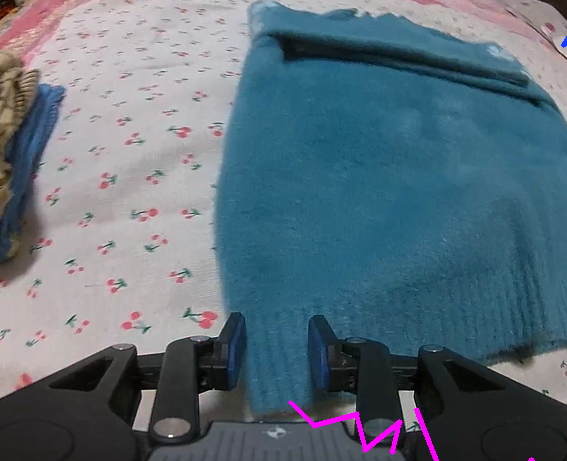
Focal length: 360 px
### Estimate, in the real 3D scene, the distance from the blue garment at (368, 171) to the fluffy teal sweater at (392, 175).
0.7 inches.

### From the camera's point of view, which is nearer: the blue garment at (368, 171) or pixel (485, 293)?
Pixel (485, 293).

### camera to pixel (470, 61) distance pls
13.7 inches.

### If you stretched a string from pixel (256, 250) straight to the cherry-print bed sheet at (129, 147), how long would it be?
5.9 inches.

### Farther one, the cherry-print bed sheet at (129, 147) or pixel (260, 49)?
Pixel (260, 49).

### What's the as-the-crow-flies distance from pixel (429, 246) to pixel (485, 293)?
1.8 inches.

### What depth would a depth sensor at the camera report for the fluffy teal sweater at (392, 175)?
9.3 inches.

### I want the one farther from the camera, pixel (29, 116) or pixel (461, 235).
Pixel (29, 116).

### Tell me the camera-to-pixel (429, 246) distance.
7.5 inches.

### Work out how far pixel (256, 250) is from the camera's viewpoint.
7.3 inches.

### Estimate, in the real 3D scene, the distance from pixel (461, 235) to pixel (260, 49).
9.5 inches.

